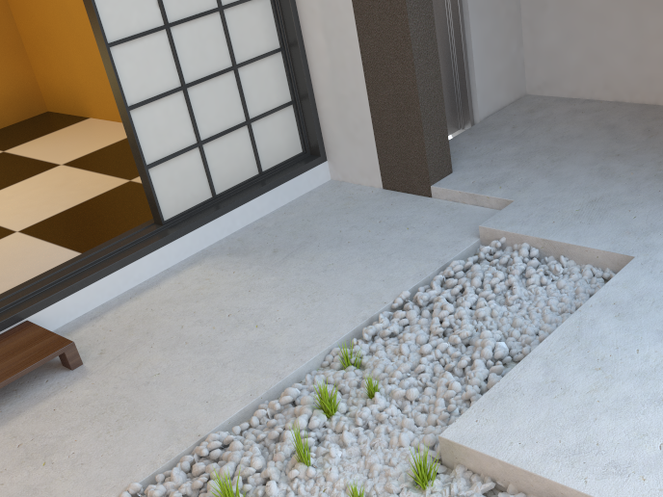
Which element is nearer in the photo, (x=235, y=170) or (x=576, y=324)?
(x=576, y=324)

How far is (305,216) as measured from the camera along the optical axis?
4.14 m

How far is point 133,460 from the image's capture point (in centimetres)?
262

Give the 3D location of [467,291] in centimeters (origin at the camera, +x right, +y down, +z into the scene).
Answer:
(51, 16, 317)

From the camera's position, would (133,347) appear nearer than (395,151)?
Yes

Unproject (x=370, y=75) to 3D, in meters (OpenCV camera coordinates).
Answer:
(0.18, -0.79, 4.01)

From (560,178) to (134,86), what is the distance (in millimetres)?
1893

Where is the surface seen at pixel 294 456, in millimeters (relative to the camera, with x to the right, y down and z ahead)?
(-110, 608, 2461)

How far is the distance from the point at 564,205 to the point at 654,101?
131cm

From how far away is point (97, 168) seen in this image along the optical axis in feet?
16.3

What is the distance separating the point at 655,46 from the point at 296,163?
193 cm

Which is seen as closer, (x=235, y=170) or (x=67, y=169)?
(x=235, y=170)

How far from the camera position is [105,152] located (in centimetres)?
520

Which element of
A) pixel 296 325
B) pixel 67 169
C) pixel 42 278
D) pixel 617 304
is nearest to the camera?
pixel 617 304

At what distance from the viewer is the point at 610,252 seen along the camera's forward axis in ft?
10.3

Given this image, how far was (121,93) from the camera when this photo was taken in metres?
3.69

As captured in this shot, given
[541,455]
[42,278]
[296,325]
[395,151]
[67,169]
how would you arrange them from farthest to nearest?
[67,169] > [395,151] > [42,278] > [296,325] > [541,455]

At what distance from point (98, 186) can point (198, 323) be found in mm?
1600

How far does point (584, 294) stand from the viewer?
304 cm

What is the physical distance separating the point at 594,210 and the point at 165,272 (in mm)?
1874

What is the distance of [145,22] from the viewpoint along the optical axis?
3734 mm

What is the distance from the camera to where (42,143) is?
5615mm

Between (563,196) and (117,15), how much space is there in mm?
1990
